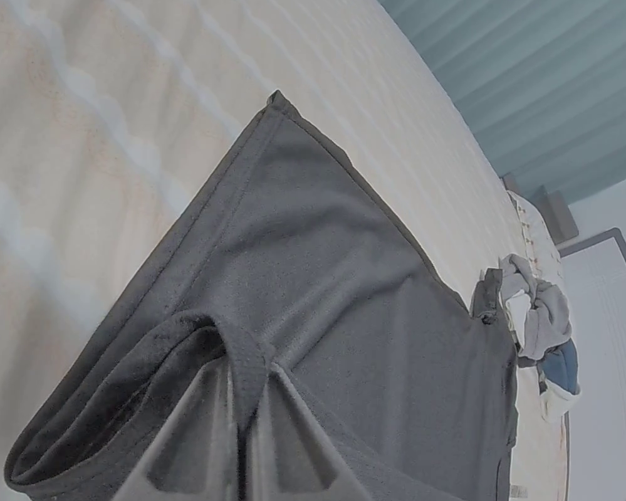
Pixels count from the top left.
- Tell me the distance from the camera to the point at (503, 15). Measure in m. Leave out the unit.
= 1.146
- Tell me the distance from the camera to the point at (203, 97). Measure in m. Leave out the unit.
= 0.197
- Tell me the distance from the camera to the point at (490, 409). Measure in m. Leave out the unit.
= 0.409
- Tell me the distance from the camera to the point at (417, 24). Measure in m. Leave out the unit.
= 1.252
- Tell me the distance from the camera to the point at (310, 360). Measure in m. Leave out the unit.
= 0.195
